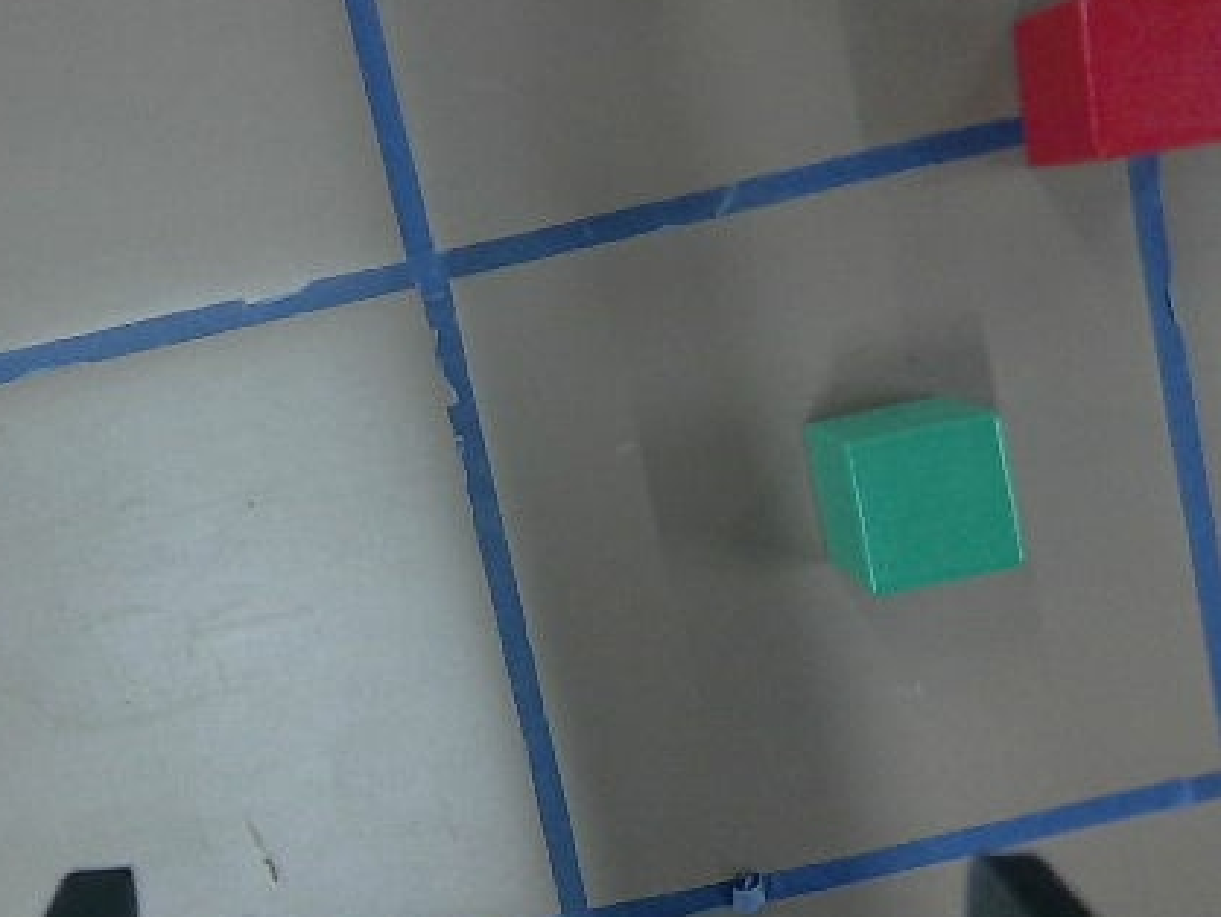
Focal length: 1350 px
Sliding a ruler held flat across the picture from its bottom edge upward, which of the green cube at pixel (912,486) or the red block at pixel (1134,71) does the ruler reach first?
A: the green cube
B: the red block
A: the green cube
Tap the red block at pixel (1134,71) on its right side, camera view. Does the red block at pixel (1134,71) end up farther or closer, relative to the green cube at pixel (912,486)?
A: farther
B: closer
B: closer
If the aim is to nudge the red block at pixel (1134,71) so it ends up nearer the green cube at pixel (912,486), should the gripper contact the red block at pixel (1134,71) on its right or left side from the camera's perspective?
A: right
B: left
A: right
